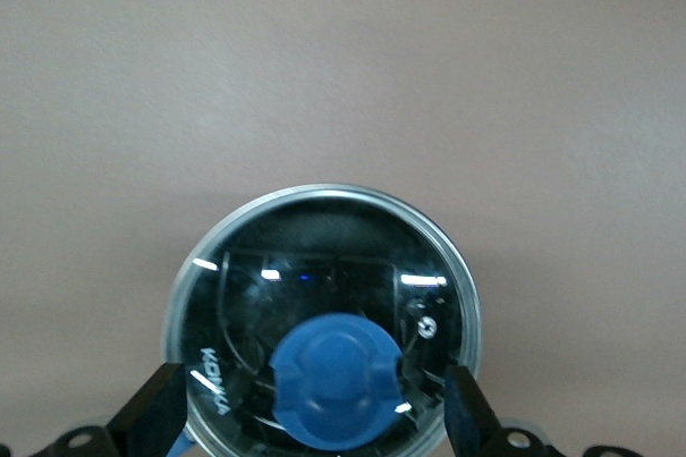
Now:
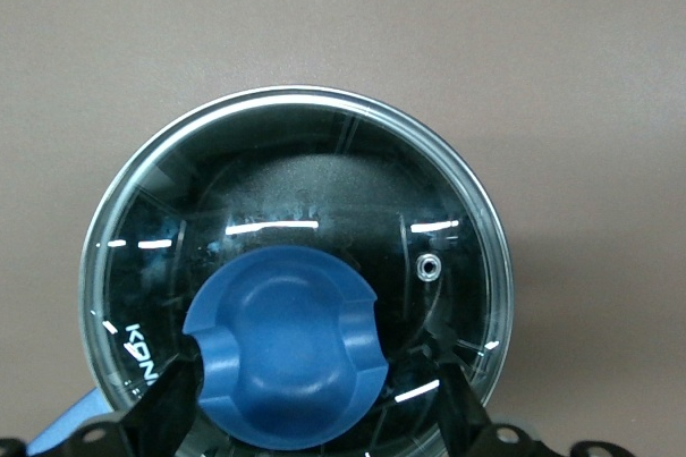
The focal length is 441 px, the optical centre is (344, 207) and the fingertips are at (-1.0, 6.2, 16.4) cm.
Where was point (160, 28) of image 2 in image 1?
[223, 96]
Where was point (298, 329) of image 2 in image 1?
[343, 370]
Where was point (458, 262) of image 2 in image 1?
[442, 316]
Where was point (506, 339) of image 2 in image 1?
[474, 369]
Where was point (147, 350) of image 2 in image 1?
[218, 369]
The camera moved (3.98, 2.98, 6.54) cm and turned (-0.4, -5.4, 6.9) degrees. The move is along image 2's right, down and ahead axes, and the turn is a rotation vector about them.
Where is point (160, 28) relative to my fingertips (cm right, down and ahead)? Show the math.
In image 1: (223, 96)
Lens distortion: small
With the camera's turn undone = (223, 96) rotated by (0.4, 5.4, -6.9) degrees = (254, 108)
Shift in x = 254 − 160 = 94 px
Pixels from centre = 254 − 344 = -90 px
Depth = (focal length × move right − pixels from centre × move ahead) / shift = (441 × 3.98 − (-90) × 6.54) / 94 = (1755.18 − (-588.6)) / 94 = 2343.78 / 94 = 24.9 cm
Right of the camera ≈ -10.6 cm
Down from the camera ≈ -10.3 cm
Offset = (right, down, depth) − fingertips = (-10.6, -10.3, 24.9) − (-1.0, 6.2, 16.4) = (-9.6, -16.5, 8.5) cm
Between the fingers? no
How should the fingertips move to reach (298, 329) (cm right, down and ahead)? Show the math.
In image 1: (343, 370)
Lens distortion: small
With the camera's turn undone = (343, 370) rotated by (0.4, 5.4, -6.9) degrees = (404, 364)
Shift in x = 404 − 298 = 106 px
Pixels from centre = 404 − 344 = 60 px
Depth = (focal length × move right − pixels from centre × move ahead) / shift = (441 × 3.98 − 60 × 6.54) / 106 = (1755.18 − 392.4) / 106 = 1362.78 / 106 = 12.9 cm
Right of the camera = (x − centre x) × depth / focal length = (298 − 344) × 12.9 / 441 = -1.3 cm
Down from the camera = (y − centre y) × depth / focal length = (329 − 207) × 12.9 / 441 = 3.6 cm
Offset = (right, down, depth) − fingertips = (-1.3, 3.6, 12.9) − (-1.0, 6.2, 16.4) = (-0.3, -2.6, -3.5) cm
Between the fingers? no
